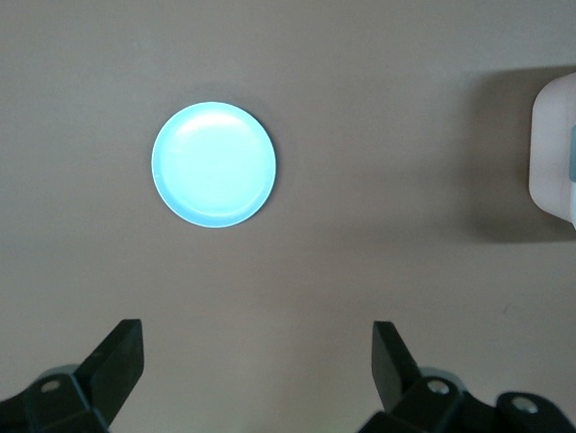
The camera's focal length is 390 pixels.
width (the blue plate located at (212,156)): 18.6 cm
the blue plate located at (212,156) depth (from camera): 58.6 cm
